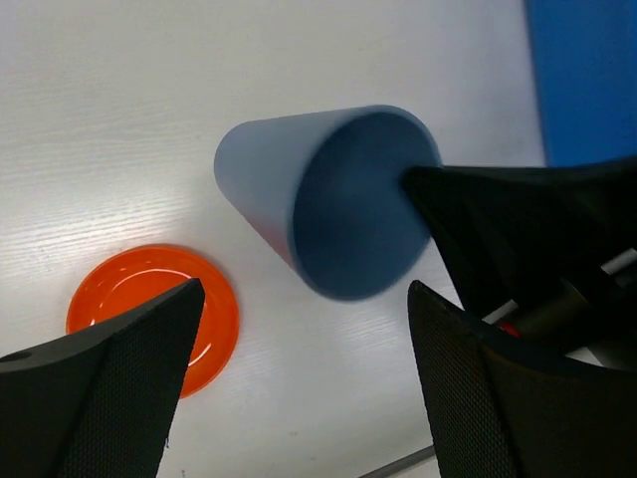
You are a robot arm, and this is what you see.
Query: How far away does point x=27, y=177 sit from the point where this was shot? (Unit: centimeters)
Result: 33.8 cm
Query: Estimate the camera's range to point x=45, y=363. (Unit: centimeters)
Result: 7.0 cm
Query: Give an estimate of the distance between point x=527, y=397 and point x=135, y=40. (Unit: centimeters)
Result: 41.0 cm
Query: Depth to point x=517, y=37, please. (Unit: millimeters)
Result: 465 mm
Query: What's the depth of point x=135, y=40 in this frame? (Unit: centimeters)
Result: 35.3 cm
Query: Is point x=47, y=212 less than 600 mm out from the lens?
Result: Yes
